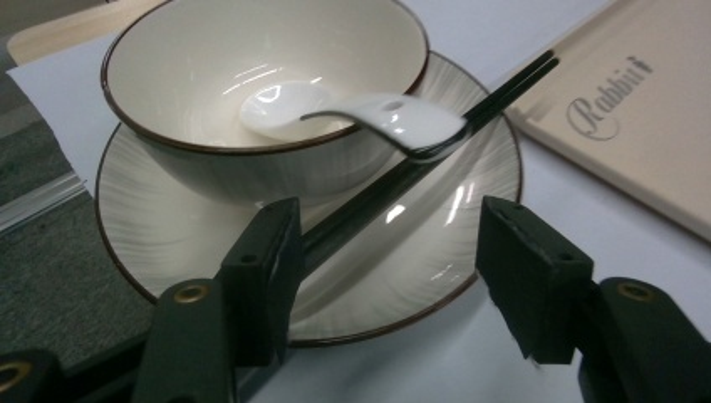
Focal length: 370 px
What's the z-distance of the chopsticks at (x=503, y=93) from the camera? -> I'd say 0.18 meters.
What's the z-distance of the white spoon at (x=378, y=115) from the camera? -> I'd say 0.09 meters.
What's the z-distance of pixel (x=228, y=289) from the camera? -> I'd say 0.07 meters.
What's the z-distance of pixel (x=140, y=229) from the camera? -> I'd say 0.15 meters.
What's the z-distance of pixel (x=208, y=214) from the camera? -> I'd say 0.17 meters.
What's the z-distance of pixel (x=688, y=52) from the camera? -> I'd say 0.26 meters.
